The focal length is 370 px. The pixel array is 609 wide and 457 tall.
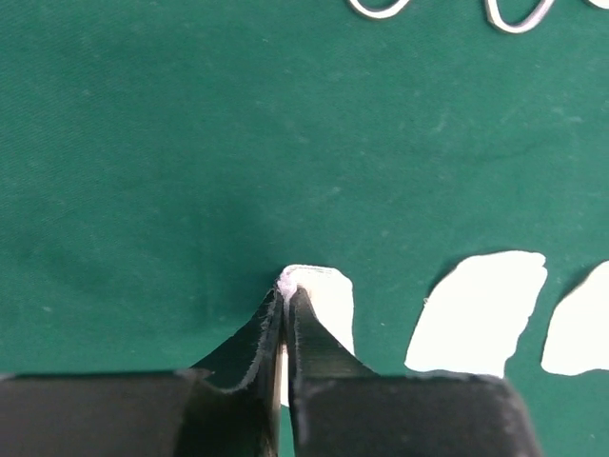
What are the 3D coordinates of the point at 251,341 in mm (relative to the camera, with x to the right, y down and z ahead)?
(-15, 27, 91)

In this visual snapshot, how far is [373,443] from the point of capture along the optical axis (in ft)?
0.10

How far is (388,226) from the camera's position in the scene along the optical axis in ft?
0.47

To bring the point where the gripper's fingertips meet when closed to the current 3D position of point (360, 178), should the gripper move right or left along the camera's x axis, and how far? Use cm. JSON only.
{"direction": "right", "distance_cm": 2.6}

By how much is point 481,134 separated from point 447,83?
2.3 centimetres

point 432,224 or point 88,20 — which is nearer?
point 88,20

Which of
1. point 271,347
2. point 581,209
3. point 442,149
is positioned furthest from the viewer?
point 581,209

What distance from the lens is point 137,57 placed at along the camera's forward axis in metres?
0.10

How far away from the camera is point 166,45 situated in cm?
10.4

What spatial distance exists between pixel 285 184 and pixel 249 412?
91 mm

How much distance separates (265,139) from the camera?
120mm

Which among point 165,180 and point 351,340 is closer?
point 165,180

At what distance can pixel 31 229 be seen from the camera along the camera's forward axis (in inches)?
4.83

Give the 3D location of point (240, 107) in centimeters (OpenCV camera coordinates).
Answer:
(-2.2, -3.9, 11.5)

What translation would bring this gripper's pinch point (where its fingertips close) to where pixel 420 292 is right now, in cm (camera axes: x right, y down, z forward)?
(5.5, 0.2, 1.1)

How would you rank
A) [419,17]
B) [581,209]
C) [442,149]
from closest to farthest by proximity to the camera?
[419,17], [442,149], [581,209]

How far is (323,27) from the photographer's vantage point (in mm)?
108

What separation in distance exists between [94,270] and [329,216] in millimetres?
87

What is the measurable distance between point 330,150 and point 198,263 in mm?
63

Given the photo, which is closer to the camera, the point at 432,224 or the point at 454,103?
the point at 454,103

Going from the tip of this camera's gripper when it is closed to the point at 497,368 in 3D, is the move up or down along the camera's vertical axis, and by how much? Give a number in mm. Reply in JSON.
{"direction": "down", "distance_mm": 46}

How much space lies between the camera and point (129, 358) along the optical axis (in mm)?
153

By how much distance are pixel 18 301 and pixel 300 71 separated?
0.424 feet

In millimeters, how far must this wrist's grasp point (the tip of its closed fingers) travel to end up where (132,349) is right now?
70

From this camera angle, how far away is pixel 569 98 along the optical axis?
0.422 ft

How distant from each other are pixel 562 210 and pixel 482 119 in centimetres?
5.8

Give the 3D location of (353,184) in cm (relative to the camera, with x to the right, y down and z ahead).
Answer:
(1.5, -1.7, 13.2)
